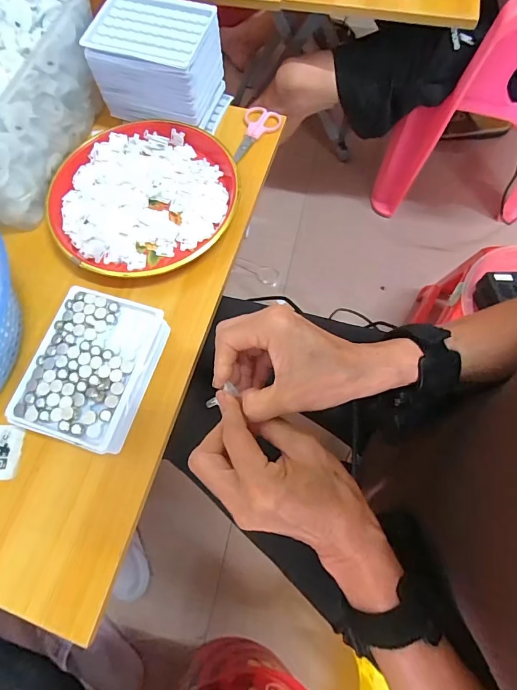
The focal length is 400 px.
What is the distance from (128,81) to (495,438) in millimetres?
498

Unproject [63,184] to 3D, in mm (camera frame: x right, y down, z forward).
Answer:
(-236, -195, 446)

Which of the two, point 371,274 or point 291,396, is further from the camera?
point 371,274

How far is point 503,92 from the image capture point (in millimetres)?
717

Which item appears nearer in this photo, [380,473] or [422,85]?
[380,473]

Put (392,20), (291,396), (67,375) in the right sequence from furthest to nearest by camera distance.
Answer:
(392,20) > (67,375) > (291,396)

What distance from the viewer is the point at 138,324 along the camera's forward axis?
362 mm

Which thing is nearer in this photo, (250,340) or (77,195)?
(250,340)

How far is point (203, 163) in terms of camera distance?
47.0 centimetres

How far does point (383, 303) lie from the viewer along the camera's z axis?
96.7 cm

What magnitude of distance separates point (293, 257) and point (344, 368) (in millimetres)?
762

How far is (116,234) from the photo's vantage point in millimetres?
434

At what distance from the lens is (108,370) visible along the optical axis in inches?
13.42

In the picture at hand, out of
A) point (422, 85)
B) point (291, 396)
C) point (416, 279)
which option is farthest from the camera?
point (416, 279)

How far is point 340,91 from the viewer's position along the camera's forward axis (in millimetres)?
709

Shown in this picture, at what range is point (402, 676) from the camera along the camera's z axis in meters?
0.266

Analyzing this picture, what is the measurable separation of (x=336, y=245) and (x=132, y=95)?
2.191ft

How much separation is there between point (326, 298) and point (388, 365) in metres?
0.697

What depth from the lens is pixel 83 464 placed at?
0.376 metres

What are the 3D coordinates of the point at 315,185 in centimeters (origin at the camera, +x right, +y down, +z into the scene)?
(16.1, -46.0, 110.4)

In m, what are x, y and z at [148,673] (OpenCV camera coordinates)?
(-0.191, 0.552, 0.726)

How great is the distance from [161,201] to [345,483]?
0.360m

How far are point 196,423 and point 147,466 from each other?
0.135 meters
